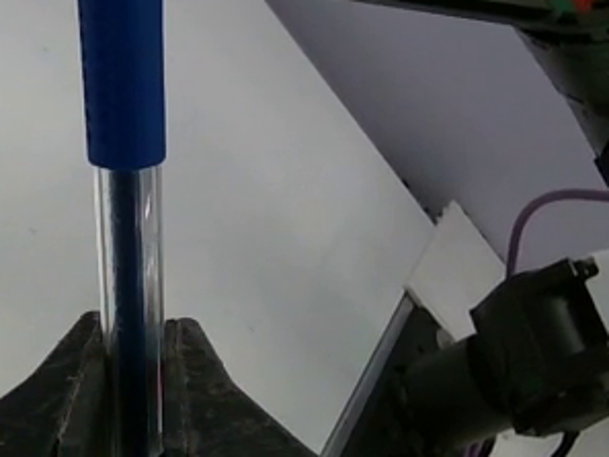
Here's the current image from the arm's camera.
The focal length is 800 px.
What's the camera depth reading for the spot at (249,156)?
[A] 15.0 cm [B] 56.6 cm [C] 7.7 cm [D] 29.1 cm
[B] 56.6 cm
does the spot at (575,285) exceed 100 cm in distance from the camera
[A] No [B] Yes
[A] No
How far does the camera sit from the spot at (486,199)?
[A] 79.0 cm [B] 156.0 cm
[A] 79.0 cm
distance camera the spot at (456,220)
[A] 77.9 cm [B] 18.1 cm [C] 37.5 cm
[A] 77.9 cm
